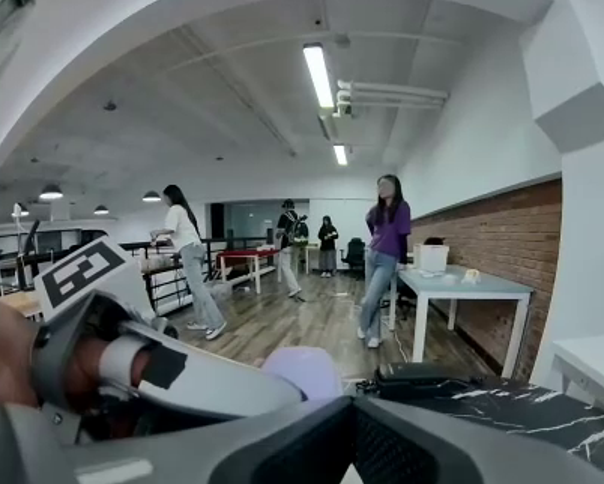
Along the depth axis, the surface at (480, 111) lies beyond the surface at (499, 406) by 1.2 m.
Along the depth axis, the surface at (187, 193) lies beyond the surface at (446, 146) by 3.9 m.
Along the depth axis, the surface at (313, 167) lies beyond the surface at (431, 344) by 3.9 m.
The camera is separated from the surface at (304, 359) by 0.1 m.
